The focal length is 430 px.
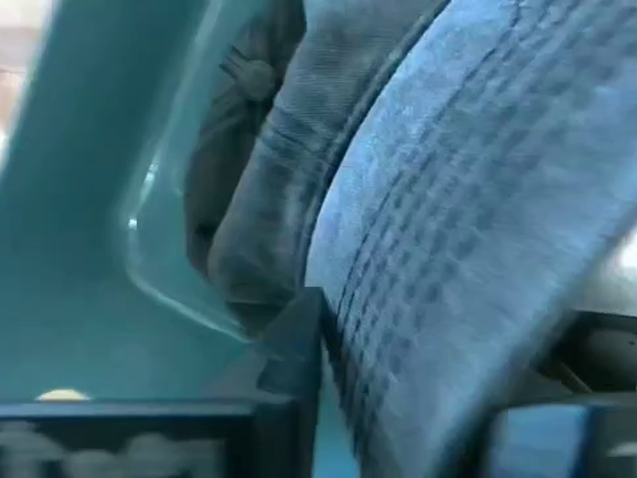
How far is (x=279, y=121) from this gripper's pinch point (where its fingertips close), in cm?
5.8

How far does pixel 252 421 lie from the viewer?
3.4cm

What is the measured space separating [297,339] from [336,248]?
0.087ft

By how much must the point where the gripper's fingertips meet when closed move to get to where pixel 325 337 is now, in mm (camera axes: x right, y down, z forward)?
(-8, 3, -16)

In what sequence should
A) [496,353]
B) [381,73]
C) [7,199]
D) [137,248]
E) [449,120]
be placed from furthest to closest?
[137,248] > [7,199] > [381,73] > [449,120] > [496,353]

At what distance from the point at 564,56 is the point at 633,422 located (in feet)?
0.166

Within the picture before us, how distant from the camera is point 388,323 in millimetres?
75

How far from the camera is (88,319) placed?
196mm

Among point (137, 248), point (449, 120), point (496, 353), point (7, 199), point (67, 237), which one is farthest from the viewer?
point (137, 248)

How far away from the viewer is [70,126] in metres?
0.185

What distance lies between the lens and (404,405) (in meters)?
0.068

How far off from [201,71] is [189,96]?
14 mm

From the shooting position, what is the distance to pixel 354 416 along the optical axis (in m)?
0.078

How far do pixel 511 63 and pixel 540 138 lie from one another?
0.016 meters

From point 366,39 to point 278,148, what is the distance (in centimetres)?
3.9

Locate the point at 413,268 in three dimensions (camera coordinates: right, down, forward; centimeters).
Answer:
(1.6, 0.5, 7.4)

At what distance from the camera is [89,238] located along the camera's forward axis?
0.715 feet

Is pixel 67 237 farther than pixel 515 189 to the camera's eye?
Yes

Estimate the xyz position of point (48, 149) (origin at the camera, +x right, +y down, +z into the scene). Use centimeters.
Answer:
(-11.5, -3.8, 18.1)

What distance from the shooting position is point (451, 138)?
75mm

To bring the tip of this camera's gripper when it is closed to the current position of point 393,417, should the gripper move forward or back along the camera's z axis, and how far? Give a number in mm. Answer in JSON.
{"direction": "back", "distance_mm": 40}

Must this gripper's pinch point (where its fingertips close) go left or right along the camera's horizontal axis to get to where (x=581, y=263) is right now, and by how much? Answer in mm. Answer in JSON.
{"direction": "right", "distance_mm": 22}

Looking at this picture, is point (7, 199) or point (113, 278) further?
point (113, 278)

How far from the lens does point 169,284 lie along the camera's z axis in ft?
0.782

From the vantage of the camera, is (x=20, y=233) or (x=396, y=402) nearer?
(x=396, y=402)

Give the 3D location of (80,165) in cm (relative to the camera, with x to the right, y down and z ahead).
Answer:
(-11.1, -3.4, 19.9)

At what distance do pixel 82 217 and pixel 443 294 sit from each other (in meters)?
0.201
